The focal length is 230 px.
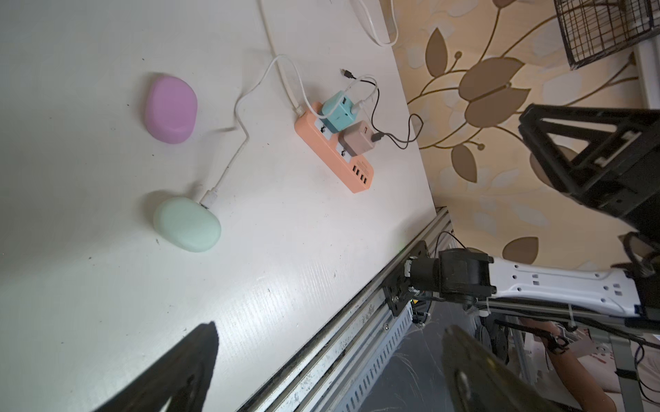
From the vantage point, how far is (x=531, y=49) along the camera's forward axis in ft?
1.68

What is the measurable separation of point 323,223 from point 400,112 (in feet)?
1.28

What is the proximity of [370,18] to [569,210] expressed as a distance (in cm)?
62.9

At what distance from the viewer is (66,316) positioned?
0.568ft

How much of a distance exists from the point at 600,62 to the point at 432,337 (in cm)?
62.4

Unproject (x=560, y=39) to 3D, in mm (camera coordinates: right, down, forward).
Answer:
(475, -322, 479)

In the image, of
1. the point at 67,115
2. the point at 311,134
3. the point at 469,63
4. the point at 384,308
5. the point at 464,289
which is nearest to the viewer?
the point at 67,115

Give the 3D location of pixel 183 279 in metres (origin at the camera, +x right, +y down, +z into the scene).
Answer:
(-0.144, 0.068, 0.227)

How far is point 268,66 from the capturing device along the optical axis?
33.0cm

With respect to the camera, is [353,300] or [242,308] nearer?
[242,308]

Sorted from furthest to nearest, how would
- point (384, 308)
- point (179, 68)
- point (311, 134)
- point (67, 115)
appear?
point (384, 308) > point (311, 134) > point (179, 68) > point (67, 115)

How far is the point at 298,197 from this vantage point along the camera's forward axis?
0.34 m

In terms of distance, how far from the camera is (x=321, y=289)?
340mm

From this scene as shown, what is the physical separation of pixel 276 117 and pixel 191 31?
0.13m

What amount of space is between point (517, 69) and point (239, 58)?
0.61m

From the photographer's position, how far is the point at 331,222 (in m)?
0.37

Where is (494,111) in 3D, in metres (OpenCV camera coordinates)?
(0.413, -0.224, 0.583)

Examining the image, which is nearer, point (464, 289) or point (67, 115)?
point (67, 115)

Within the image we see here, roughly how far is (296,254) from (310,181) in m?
0.10

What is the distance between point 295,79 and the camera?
1.197 feet

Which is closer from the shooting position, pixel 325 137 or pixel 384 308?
pixel 325 137

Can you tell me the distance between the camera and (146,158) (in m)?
0.22

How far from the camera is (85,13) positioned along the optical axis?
0.675ft
